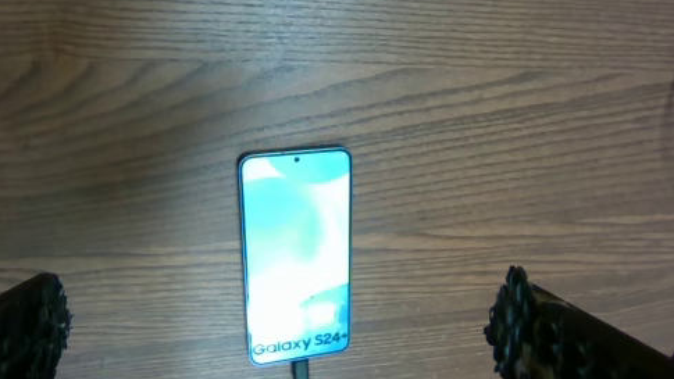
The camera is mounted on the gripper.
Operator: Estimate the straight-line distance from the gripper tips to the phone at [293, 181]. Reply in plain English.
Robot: It's 199 millimeters.
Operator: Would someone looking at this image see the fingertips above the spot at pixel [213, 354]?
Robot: Yes.
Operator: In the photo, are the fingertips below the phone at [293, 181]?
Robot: Yes.
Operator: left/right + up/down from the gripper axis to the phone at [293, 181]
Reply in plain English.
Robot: The gripper should go 4 millimeters to the right and 80 millimeters down.
